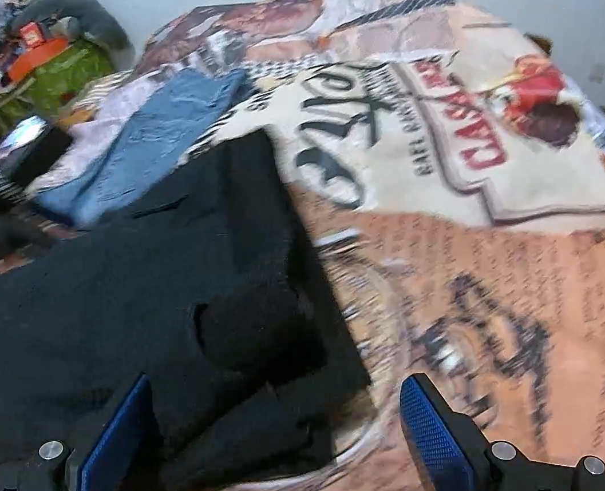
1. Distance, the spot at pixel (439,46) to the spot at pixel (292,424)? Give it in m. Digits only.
0.488
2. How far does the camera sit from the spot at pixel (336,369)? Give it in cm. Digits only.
12.3
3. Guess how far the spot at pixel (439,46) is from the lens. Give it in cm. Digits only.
40.4
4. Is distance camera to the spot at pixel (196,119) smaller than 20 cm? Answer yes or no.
no
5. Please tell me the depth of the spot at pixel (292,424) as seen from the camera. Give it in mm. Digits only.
106
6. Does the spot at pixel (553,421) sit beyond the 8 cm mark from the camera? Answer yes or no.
yes
